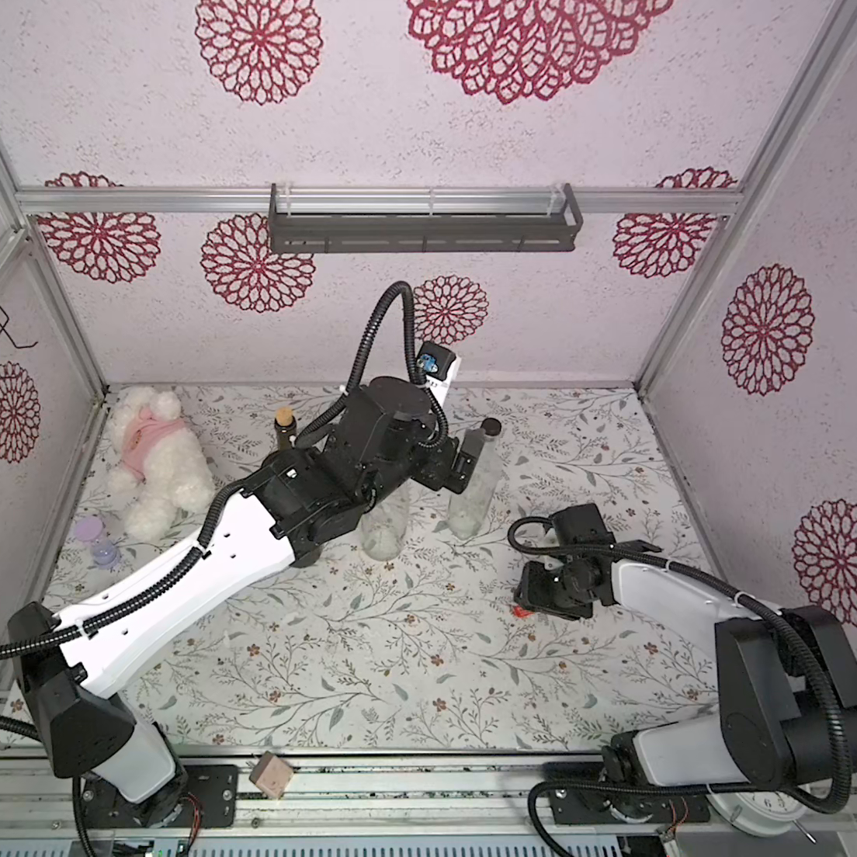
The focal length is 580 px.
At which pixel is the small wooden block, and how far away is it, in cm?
(272, 776), 75.4 cm
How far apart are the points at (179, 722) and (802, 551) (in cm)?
95.0
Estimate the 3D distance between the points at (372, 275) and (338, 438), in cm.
66.6
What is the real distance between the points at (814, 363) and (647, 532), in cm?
35.7
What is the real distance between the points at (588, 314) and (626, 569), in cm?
67.7
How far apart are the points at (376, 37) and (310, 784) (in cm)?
101.0
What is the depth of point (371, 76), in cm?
82.2
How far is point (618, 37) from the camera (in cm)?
78.8
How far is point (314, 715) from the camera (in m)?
0.822
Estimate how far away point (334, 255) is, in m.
1.049
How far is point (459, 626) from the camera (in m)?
0.908
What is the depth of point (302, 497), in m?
0.472
